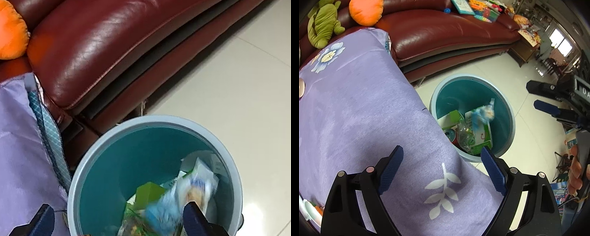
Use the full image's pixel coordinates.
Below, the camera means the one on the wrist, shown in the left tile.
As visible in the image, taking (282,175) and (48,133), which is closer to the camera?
(48,133)

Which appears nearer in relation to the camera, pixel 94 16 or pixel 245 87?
pixel 94 16

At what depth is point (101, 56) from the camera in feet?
1.645

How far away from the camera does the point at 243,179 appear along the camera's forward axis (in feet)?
1.931

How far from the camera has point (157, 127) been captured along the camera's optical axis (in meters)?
0.290

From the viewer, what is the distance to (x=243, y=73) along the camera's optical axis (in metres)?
0.781

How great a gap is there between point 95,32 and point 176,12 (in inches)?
9.47

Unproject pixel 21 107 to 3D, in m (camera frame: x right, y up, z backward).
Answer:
(-0.283, 0.034, -0.413)

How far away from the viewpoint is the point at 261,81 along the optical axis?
735mm

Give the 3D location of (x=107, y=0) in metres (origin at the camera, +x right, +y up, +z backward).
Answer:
(-0.105, 0.374, -0.564)

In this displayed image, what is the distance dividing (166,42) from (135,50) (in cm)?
12.7

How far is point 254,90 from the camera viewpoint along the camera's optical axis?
72.6 centimetres

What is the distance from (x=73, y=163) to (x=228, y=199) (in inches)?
23.21

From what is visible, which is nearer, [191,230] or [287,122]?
[191,230]

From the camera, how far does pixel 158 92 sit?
87.6cm

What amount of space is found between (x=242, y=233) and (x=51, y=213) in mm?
613

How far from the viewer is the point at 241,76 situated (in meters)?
0.775
